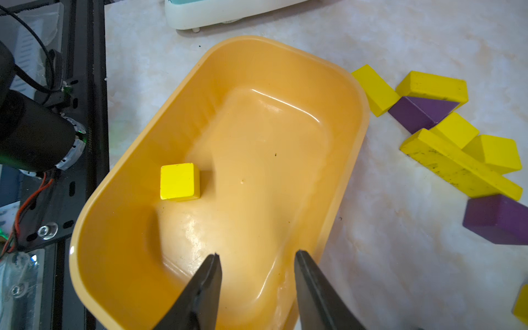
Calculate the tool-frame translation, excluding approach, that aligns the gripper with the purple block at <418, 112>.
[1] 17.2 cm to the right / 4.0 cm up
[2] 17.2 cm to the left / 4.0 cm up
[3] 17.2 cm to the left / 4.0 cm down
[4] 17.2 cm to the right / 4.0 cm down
[1] 17.2 cm to the right / 4.0 cm up
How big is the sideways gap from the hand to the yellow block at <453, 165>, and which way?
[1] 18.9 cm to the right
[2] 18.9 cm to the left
[1] 18.9 cm to the right
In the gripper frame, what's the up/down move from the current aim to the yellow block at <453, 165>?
0.2 cm up
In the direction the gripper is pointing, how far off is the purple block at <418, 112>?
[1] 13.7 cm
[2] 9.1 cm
[1] 13.7 cm
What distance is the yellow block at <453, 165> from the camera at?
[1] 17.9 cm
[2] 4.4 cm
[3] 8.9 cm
[1] 17.9 cm
